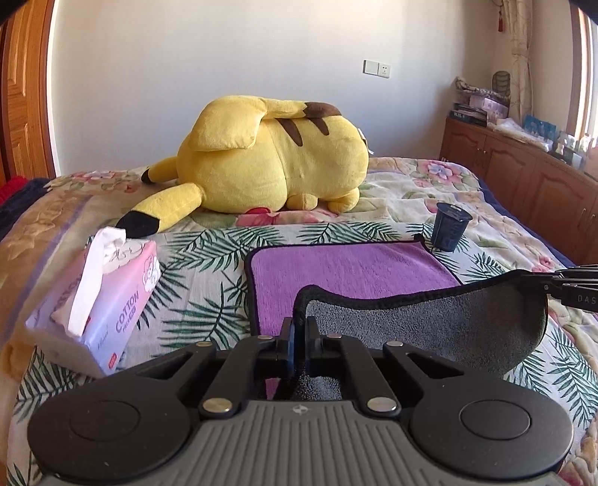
depth of the dark blue cup near <450, 226> ... 39 centimeters
depth of the big yellow plush near <276, 160> ... 46 centimeters
depth of the towel near <347, 269> ... 34 centimeters
depth of the pink tissue pack near <100, 299> ... 18 centimeters
depth of pixel <242, 301> ... 28 centimeters
depth of pixel <233, 248> ... 36 centimeters
depth to pixel <480, 261> ... 40 centimeters
